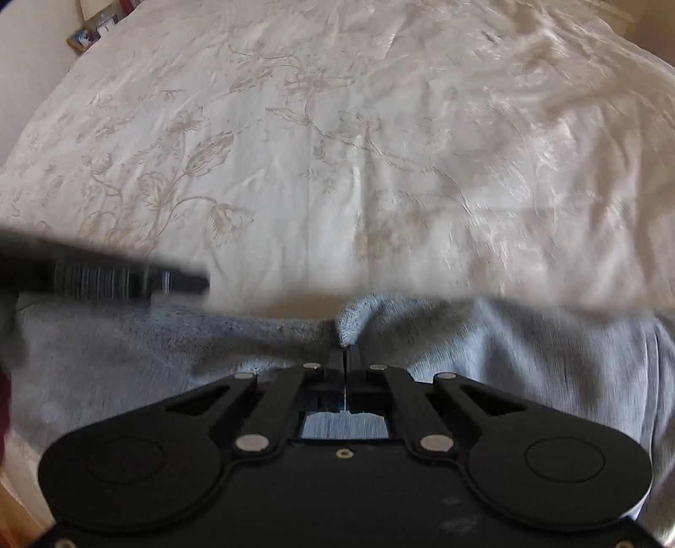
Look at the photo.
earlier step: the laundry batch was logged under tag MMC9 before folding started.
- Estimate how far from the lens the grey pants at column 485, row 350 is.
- 14 cm
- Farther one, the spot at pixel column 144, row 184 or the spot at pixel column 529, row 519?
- the spot at pixel column 144, row 184
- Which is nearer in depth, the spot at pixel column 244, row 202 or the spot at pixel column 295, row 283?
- the spot at pixel column 295, row 283
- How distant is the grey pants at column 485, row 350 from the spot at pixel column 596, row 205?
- 16 cm
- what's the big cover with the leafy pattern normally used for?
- it's normally used to cover a bed.
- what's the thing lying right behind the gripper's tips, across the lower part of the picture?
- a grey piece of clothing or cloth
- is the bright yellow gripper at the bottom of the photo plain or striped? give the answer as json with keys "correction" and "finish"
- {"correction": "the gripper is black, not bright yellow", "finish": "plain"}
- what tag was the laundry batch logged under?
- tag MMC9
